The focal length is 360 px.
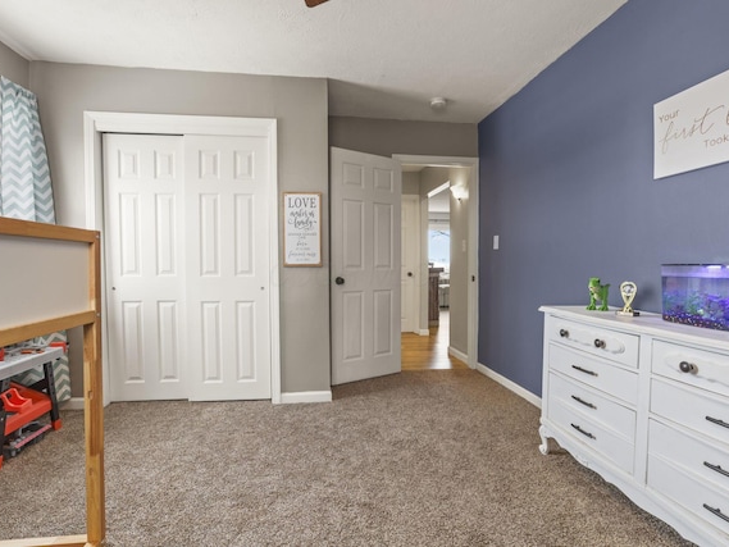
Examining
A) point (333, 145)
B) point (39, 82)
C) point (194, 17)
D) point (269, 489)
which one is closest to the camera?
point (269, 489)

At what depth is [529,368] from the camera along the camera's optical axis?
2842 mm

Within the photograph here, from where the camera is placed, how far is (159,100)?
256 centimetres

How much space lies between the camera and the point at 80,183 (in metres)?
2.52

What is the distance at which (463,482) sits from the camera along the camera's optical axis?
1.76m

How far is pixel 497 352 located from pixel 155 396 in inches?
113

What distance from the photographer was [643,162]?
6.29 feet

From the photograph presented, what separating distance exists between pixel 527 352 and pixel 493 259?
2.98 feet

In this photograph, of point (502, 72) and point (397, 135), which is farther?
point (397, 135)

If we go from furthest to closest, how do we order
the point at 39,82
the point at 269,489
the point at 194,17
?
1. the point at 39,82
2. the point at 194,17
3. the point at 269,489

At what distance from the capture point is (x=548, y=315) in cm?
201

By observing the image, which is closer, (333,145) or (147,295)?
(147,295)

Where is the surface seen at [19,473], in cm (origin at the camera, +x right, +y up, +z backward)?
(-174, -101, -175)

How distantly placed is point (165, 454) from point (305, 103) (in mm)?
2493

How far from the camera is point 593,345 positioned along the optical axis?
171 cm

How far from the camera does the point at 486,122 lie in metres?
3.51

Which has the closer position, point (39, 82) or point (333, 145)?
point (39, 82)

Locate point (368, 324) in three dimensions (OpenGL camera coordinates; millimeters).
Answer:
(29, -471, -3342)

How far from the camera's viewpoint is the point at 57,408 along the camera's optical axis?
223 cm

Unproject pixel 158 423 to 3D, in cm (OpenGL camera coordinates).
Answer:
(-137, -100, -235)

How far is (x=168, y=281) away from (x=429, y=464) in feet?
7.26

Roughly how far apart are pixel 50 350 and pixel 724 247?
352 centimetres

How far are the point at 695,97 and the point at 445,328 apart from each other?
4.59 metres
